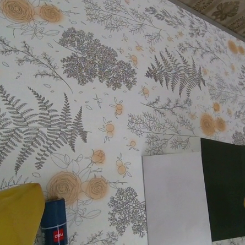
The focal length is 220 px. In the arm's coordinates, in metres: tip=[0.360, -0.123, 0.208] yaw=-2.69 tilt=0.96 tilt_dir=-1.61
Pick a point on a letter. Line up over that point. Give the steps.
Letter: at (177, 198)
Going straight down, the gripper lands at: (50, 193)
Offset right in the image ≈ 0.166 m
Offset up in the image ≈ -0.007 m
Image right, in the arm's axes = (cos(yaw), sin(yaw)) = (cos(-2.69), sin(-2.69)) = (-0.900, -0.436)
Image up, in the arm's axes = (-sin(yaw), cos(yaw)) = (0.436, -0.900)
Move = offset right · image right + offset up · image up = 0.166 · (-0.900, -0.436) + (-0.007) · (0.436, -0.900) = (-0.152, -0.066) m
Target = tip + move = (0.360, -0.123) + (-0.152, -0.066) = (0.208, -0.189) m
Length of the move = √((-0.152)² + (-0.066)²) = 0.166 m
Lined up before moving (within 0.02 m)? 0.166 ≥ 0.02, so no
